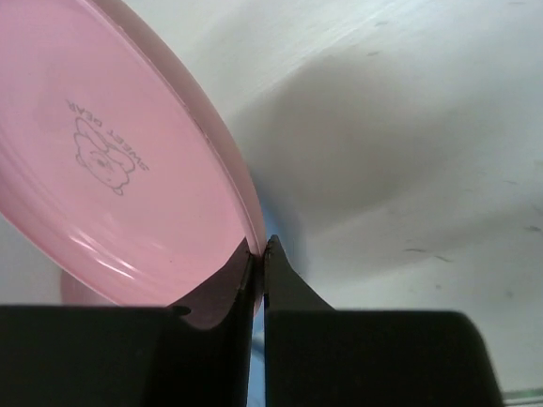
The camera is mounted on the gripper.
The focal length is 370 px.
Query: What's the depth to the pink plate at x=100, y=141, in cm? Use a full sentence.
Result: The pink plate at x=100, y=141 is at a depth of 16 cm.
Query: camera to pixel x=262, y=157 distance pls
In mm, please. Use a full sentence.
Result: From the lens, pixel x=262, y=157 is about 344 mm away.
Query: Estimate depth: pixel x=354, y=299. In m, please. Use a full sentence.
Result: The distance from the camera to pixel x=354, y=299 is 0.34 m.
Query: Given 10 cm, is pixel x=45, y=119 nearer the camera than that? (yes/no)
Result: No
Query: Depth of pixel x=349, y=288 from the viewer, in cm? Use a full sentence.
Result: The camera sees pixel x=349, y=288 at a depth of 34 cm.
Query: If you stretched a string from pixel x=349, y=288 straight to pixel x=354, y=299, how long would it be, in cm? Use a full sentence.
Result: In the real scene, pixel x=349, y=288 and pixel x=354, y=299 are separated by 1 cm, point to point.
